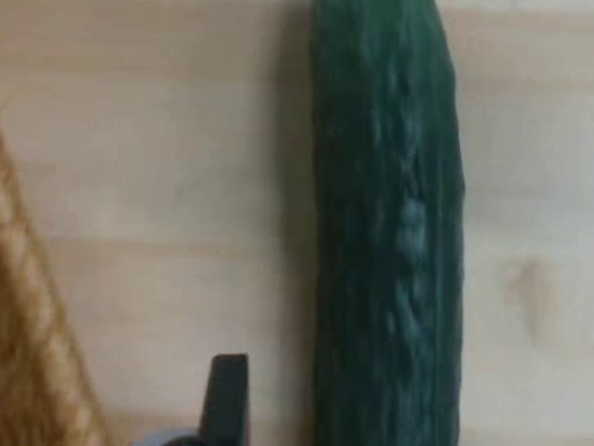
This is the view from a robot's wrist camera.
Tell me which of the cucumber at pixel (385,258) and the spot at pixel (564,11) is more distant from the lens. spot at pixel (564,11)
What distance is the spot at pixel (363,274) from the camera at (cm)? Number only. 25.6
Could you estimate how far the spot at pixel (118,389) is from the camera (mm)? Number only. 288
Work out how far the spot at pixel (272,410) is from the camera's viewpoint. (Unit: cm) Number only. 28.5
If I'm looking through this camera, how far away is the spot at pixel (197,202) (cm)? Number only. 29.5
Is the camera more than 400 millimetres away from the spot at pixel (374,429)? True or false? False
